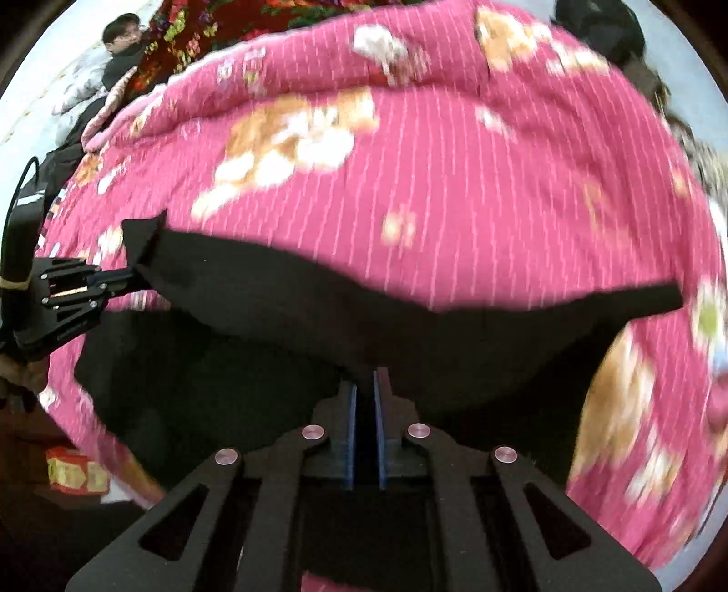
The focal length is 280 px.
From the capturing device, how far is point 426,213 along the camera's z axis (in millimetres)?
244

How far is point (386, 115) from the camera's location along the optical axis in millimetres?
304

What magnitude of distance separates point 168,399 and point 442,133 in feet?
1.251

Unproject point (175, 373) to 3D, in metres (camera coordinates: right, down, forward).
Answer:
(-0.131, 0.048, 0.161)

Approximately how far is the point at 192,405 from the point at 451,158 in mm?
331

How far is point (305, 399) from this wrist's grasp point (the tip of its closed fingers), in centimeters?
3.7

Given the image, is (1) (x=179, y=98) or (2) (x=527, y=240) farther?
(1) (x=179, y=98)

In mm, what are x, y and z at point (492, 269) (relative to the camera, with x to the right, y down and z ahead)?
(110, -30, 217)

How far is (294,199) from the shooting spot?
28.2 centimetres

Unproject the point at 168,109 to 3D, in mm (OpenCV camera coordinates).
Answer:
(-383, -386, 347)

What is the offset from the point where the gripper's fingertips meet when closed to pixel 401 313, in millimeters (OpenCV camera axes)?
(21, -32, 33)

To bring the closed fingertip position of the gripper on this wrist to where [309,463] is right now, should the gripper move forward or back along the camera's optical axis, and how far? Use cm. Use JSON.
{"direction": "back", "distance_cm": 6.9}

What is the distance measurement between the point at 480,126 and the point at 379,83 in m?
0.173

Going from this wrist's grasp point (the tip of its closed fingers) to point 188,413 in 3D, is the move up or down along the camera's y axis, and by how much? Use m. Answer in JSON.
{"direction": "down", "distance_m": 0.034}

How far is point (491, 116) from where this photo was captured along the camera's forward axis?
28.6cm

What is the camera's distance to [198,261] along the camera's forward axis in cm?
19.0

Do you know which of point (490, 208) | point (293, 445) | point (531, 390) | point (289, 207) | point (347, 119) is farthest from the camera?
point (347, 119)

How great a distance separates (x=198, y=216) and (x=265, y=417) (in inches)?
11.18

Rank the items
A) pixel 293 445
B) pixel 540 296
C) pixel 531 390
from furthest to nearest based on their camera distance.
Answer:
pixel 540 296 > pixel 531 390 > pixel 293 445

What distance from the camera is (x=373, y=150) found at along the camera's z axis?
28.7cm

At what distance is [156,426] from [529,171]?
0.423m

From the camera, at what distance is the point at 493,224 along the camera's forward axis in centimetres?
23.5

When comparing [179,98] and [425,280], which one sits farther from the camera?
[179,98]

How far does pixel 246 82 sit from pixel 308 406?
474 mm

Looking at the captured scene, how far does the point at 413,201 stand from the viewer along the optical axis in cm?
25.2

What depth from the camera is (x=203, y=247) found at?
7.81 inches

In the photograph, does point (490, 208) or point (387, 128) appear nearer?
point (490, 208)
